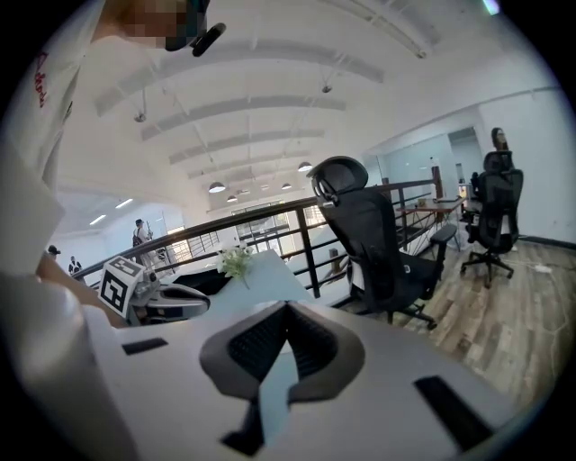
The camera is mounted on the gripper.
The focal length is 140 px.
how far away is the spot at column 400, row 184 from the spot at column 222, row 280
[A] 4.8 meters
[B] 1.3 meters
[C] 2.0 meters
[D] 3.1 meters
-> [C] 2.0 meters
does the spot at column 210, row 144 exceed 2 meters in distance from the camera
[A] Yes
[B] No
-> [A] Yes
the camera and the spot at column 331, row 114 more than 7 meters apart?
[A] No
[B] Yes
-> [A] No
Along the viewing direction, how far away is the spot at column 369, row 261?
[A] 0.4 meters
[B] 0.6 meters
-> [B] 0.6 meters
